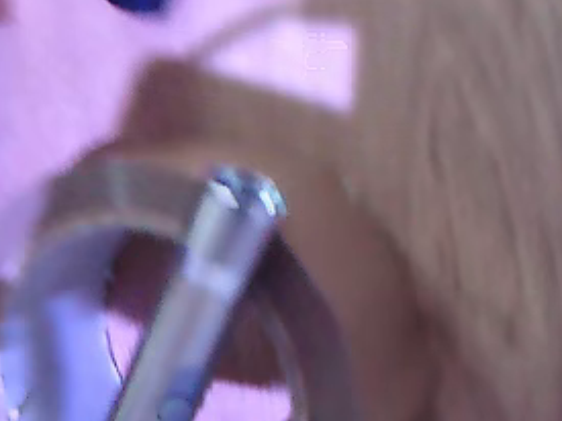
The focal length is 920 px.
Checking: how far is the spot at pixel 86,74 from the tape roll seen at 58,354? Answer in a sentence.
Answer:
My estimate is 7.7 centimetres.
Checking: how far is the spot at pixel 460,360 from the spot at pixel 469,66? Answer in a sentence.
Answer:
My estimate is 6.9 centimetres.
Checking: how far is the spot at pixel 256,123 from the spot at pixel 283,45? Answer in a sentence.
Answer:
My estimate is 2.0 centimetres.
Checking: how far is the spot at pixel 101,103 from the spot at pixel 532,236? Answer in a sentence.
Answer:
My estimate is 11.7 centimetres.
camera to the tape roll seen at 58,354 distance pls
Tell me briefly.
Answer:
Roughly 23.2 centimetres.
